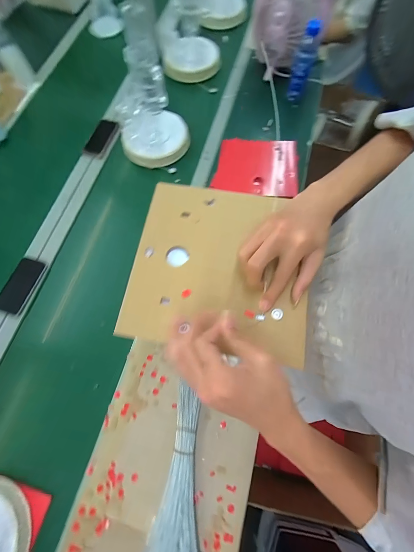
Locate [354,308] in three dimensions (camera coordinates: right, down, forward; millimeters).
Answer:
(136, 30, 225)

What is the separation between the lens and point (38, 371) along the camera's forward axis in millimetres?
754

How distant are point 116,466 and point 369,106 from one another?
1.63 metres

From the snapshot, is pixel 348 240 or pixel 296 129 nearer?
pixel 348 240

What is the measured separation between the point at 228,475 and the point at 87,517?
0.29 m

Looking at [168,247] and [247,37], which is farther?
[247,37]

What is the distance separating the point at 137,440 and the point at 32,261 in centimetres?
54.6

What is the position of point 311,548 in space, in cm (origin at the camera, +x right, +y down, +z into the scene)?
(27.2, 70.7, 63.3)

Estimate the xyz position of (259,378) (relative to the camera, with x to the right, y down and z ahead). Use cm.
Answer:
(4.4, 8.7, 20.8)

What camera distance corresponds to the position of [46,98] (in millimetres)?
1013

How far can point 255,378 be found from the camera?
0.679ft

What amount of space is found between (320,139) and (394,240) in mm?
1331

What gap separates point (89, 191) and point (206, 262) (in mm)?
675

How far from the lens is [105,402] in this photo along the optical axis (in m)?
0.78

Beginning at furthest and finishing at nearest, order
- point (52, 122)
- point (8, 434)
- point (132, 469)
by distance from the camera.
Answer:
point (52, 122) → point (8, 434) → point (132, 469)

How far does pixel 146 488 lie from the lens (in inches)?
19.74

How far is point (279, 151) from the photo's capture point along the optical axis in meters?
0.75

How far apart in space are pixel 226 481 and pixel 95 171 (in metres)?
0.92

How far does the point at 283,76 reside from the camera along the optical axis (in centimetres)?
92.2

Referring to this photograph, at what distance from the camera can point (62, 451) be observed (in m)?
0.65

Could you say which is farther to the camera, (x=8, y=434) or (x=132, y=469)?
(x=8, y=434)

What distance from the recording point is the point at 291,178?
721mm

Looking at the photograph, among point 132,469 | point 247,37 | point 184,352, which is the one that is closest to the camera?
point 184,352
